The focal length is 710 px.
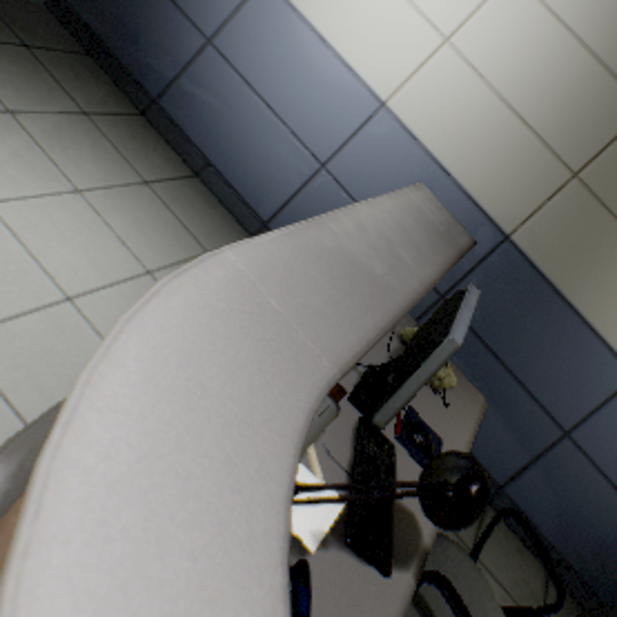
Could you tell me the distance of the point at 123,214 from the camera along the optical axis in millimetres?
3578

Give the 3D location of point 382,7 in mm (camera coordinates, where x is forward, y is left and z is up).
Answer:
(3678, -393, 1642)

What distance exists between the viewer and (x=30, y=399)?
2.57m

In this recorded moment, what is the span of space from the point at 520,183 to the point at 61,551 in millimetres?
3244

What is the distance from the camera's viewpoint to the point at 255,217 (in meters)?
4.26

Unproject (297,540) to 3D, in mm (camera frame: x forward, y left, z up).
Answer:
(1723, 5, -494)

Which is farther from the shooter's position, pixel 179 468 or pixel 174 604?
pixel 179 468

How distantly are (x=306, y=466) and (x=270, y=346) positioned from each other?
68 cm

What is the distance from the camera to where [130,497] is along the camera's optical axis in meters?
0.92

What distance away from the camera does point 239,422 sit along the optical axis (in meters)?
1.13

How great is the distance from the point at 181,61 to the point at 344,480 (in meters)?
3.05

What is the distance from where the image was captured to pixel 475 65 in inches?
140

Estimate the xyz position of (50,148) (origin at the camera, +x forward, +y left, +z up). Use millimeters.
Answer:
(3531, 1173, 776)

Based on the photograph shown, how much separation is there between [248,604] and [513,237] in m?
3.10

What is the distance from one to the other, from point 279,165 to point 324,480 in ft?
8.38

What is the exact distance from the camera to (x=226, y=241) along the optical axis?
407 centimetres

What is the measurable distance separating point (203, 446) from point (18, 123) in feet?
9.54

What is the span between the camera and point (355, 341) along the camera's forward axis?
1.53 m

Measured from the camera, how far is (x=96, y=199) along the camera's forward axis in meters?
3.51
